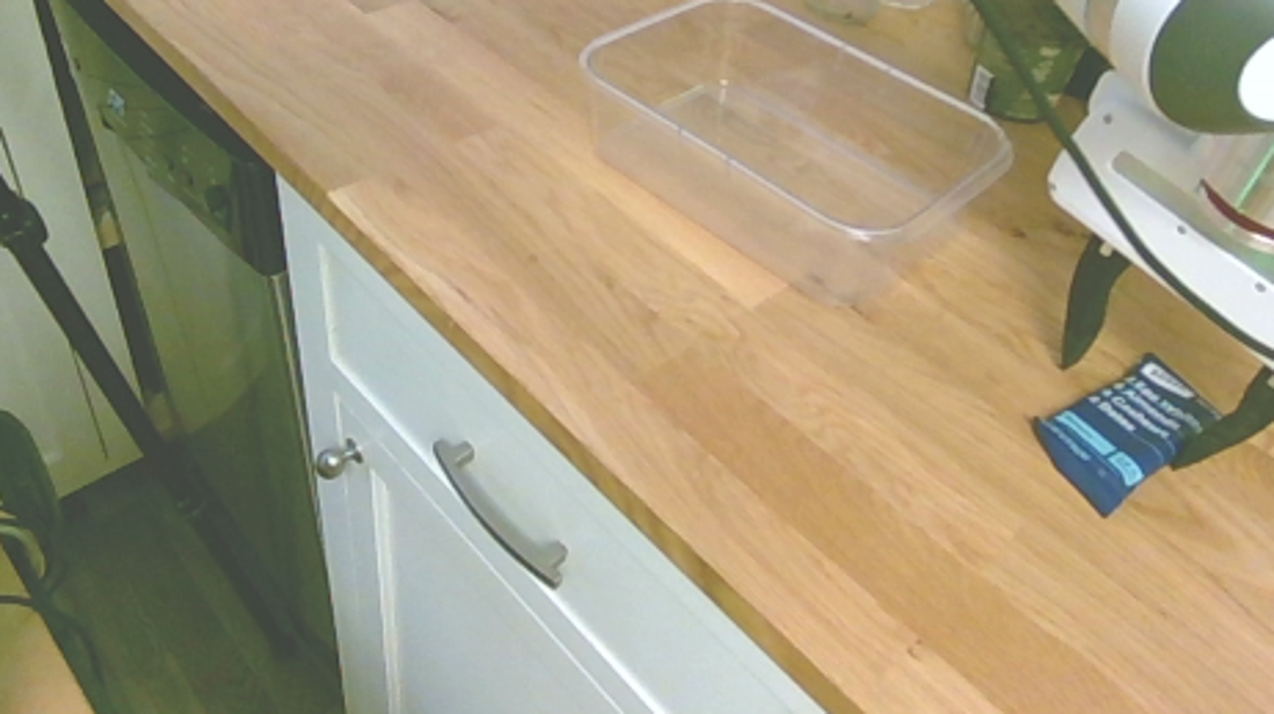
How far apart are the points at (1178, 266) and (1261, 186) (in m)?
0.084
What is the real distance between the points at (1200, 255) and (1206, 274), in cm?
1.0
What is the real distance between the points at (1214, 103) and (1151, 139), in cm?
15.2
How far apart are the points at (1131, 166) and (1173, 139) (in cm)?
3.0
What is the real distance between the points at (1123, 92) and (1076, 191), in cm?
6.1
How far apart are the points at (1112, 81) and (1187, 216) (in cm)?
8.0
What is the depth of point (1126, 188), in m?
0.557
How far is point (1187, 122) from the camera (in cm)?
40.9
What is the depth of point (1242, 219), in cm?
49.4
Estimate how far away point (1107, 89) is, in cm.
56.6
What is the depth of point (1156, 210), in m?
0.545
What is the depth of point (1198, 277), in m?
0.536
